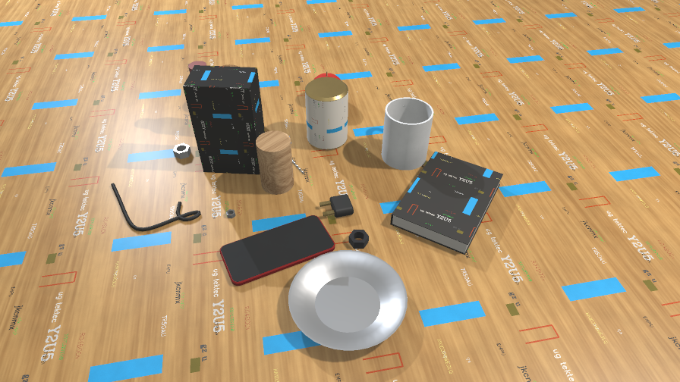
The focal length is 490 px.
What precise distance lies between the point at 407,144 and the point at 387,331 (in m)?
0.329

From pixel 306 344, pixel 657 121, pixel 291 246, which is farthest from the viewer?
pixel 657 121

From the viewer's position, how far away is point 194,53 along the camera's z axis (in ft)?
3.761

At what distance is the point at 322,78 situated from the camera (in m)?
0.858

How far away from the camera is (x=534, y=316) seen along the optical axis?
64.1 centimetres

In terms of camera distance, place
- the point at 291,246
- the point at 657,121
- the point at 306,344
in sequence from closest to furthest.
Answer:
the point at 306,344 < the point at 291,246 < the point at 657,121

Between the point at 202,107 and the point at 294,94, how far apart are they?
1.001 ft

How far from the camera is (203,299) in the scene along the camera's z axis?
2.151 ft

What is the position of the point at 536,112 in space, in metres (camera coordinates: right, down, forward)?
(0.392, -0.156, 0.981)

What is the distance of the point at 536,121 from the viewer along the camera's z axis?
3.143ft

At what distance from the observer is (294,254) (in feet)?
2.305

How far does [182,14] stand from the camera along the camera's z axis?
4.271 ft

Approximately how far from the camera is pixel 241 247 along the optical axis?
711 millimetres

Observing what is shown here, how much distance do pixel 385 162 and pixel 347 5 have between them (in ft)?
2.194

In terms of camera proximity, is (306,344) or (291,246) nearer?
(306,344)

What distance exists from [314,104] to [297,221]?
0.681 ft

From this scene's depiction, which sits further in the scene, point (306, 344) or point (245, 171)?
point (245, 171)

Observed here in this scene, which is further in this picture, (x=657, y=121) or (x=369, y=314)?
(x=657, y=121)

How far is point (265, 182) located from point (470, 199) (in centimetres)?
32.5

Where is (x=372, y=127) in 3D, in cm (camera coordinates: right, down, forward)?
(6.1, -12.1, 94.0)

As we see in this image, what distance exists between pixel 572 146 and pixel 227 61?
2.448 feet

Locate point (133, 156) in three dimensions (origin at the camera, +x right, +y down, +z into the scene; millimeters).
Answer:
(-366, -61, 872)

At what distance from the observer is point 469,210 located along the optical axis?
0.748 metres
